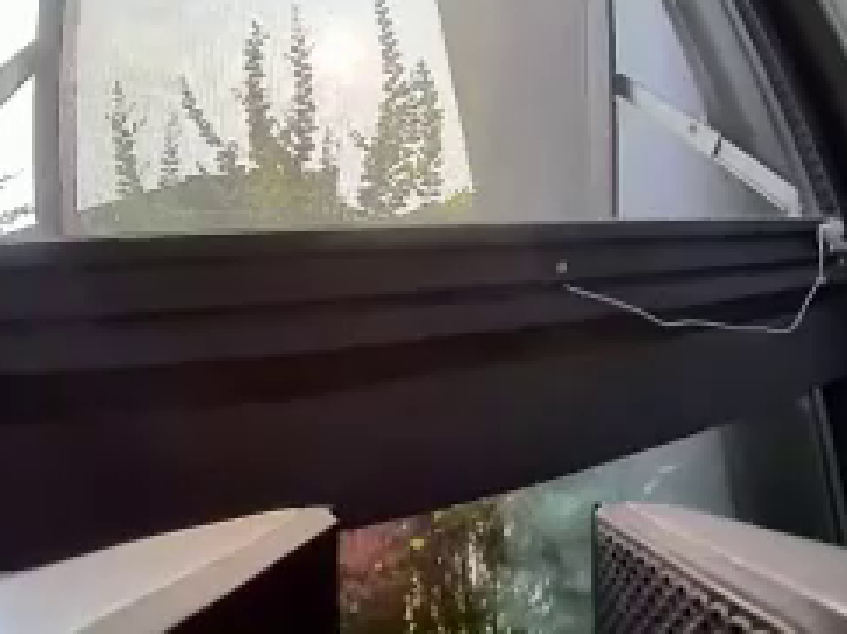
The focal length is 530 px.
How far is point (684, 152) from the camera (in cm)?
62.2
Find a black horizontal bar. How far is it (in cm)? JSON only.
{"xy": [348, 292], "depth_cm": 23.2}
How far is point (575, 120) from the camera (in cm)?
73.8
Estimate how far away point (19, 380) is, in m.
0.167
